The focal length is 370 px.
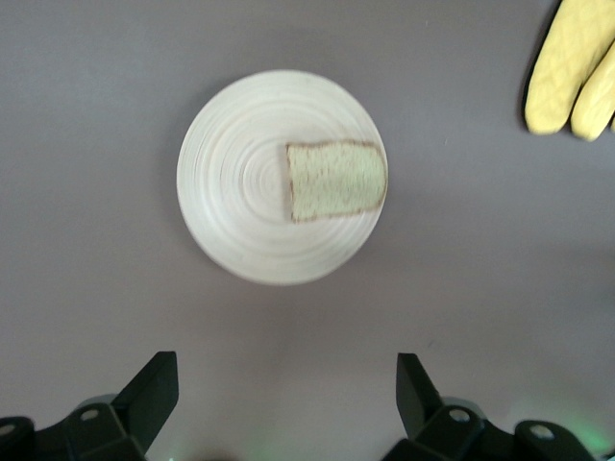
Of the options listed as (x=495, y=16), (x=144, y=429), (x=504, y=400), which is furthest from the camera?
(x=504, y=400)

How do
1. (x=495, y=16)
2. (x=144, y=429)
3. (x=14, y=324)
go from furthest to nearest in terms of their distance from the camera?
(x=495, y=16), (x=14, y=324), (x=144, y=429)

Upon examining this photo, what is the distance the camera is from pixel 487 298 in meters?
0.719

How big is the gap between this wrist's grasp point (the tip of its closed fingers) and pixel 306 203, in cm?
40.3

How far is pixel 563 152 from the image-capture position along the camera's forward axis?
67.2 cm

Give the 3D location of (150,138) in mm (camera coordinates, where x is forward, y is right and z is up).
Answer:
(515, -222, 133)

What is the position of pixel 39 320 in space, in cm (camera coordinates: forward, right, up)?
(54.1, -39.7, -12.6)

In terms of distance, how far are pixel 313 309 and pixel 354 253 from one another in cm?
13.4

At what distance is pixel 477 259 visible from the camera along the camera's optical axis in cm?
68.9

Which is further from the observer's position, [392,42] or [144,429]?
[392,42]

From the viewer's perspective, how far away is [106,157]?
507 millimetres

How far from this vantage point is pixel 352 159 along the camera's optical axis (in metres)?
0.535

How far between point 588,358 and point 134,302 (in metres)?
0.948

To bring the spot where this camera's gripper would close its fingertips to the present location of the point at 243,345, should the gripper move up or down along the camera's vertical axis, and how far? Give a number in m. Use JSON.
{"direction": "down", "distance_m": 0.124}

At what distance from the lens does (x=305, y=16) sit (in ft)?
1.707

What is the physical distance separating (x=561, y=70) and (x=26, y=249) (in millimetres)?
867

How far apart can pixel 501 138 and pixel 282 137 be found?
382 millimetres

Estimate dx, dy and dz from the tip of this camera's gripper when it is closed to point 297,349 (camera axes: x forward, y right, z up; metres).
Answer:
(0.488, -0.013, -0.138)

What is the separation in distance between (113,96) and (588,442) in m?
1.235

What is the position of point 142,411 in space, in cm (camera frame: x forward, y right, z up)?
(12.1, -5.5, -5.8)

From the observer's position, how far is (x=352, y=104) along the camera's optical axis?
520mm

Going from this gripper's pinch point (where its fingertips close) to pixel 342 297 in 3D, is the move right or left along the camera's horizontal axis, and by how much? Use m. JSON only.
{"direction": "right", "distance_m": 0.066}

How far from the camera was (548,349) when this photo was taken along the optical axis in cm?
79.2

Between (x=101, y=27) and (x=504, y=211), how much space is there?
0.689 metres

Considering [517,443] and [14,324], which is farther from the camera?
[14,324]

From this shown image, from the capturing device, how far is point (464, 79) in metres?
0.594
